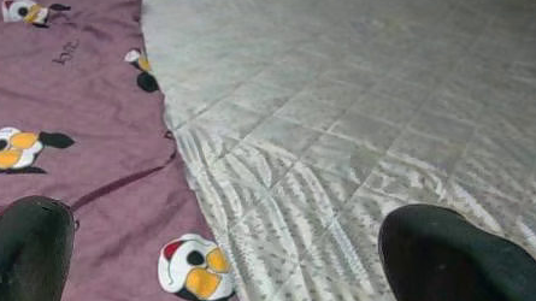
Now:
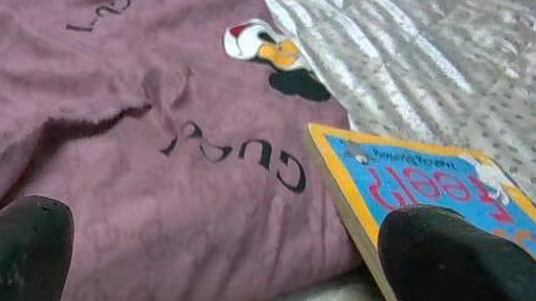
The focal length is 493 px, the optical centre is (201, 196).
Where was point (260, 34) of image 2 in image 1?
[190, 254]
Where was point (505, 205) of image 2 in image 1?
out of view
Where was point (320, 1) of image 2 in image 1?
[251, 178]
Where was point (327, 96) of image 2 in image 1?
out of view
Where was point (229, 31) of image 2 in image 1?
[163, 253]
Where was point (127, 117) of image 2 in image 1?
out of view
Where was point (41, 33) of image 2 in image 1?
hidden
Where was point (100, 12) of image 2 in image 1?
hidden
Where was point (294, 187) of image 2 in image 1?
out of view
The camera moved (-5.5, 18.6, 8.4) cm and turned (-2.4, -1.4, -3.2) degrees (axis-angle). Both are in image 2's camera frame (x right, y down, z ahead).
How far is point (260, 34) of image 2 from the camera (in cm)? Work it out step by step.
In image 1: (190, 254)
Lens distortion: small
Without the rotation = (190, 254) rotated by (2.4, 1.4, 3.2) degrees = (199, 233)
Disparity in y = 233 - 34 = 199 px
Pixels from centre = 233 - 196 = 37 px
Depth = (focal length * move down - pixels from centre * move ahead) / disparity = (493 * 18.6 - 37 * 8.4) / 199 = (9169.8 - 310.8) / 199 = 8859 / 199 = 44.5 cm
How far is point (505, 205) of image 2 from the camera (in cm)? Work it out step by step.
In image 1: out of view, so can't triangulate
Depth by eye ~ 31.3 cm
